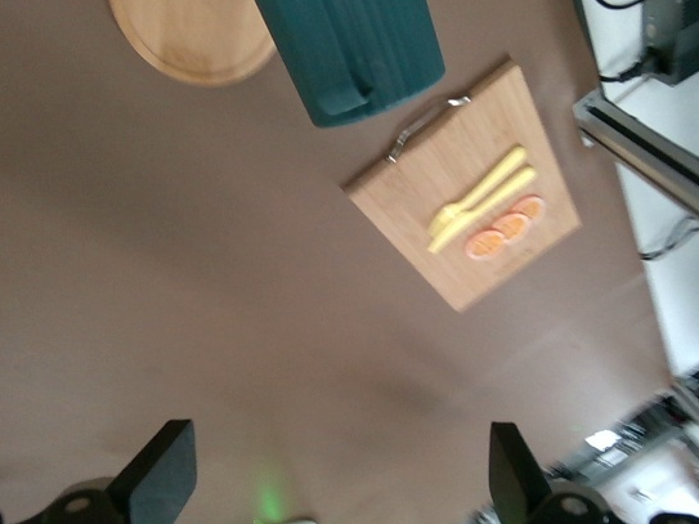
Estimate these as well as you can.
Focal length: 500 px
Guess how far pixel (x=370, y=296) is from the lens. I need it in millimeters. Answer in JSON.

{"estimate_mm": 735}

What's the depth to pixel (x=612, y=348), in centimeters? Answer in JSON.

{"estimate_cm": 115.8}

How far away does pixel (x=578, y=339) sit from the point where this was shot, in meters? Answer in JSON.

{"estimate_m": 1.060}

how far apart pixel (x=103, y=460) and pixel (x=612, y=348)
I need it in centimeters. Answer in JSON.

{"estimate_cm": 107.8}

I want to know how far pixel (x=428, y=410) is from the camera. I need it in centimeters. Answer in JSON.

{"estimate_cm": 103.5}

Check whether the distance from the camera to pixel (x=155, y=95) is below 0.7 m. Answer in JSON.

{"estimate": true}

